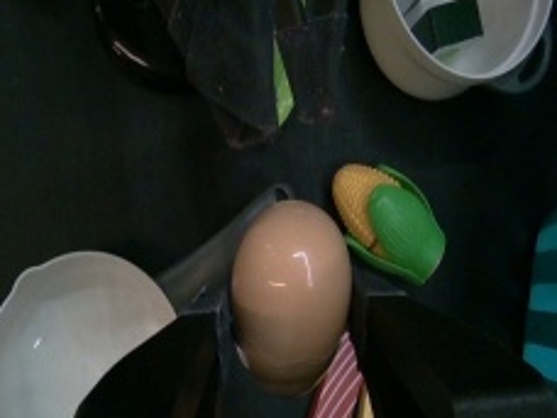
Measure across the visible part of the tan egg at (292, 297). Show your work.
Physical size ~ 3.7 cm
Edges: (233, 297), (350, 297)
Apparent size = 350 - 233 = 117 px
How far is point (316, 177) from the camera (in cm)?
28.6
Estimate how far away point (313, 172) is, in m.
0.286
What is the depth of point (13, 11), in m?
0.257
